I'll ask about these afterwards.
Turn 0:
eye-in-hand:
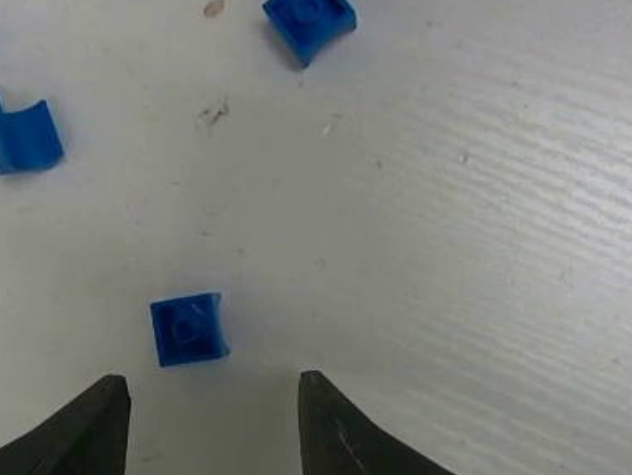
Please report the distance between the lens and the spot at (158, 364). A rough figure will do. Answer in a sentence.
Its depth is about 0.15 m.

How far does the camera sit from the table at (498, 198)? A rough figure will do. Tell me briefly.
Estimated at 0.16 m.

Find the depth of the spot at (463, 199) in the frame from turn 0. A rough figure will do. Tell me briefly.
Approximately 0.16 m.

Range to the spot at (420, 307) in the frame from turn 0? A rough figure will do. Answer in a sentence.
I'd say 0.16 m.

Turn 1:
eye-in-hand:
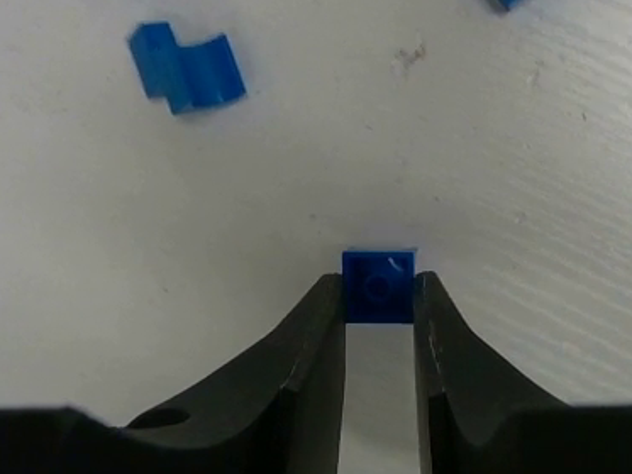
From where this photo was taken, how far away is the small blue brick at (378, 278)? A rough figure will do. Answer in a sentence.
It's about 0.15 m away.

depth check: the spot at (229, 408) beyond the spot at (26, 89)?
no

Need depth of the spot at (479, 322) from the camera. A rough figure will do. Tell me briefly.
Maybe 0.16 m.

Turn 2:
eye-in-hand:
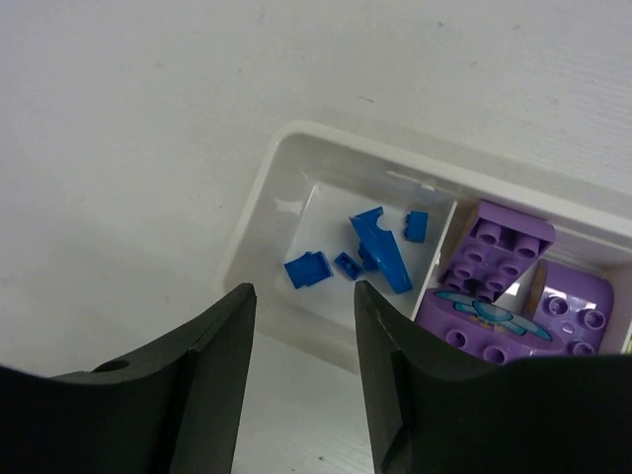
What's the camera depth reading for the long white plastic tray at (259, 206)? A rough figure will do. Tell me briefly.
Depth: 0.18 m.

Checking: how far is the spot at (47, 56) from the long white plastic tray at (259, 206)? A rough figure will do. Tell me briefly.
Approximately 0.24 m.

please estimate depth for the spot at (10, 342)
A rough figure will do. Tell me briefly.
Approximately 0.27 m.

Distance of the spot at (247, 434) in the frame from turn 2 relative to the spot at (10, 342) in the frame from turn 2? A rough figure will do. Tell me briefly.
Roughly 0.18 m in a straight line.

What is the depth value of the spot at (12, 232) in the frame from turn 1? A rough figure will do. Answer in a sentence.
That's 0.19 m.

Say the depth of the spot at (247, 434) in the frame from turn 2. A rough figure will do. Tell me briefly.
0.23 m.

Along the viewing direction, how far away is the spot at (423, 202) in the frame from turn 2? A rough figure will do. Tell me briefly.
0.20 m.

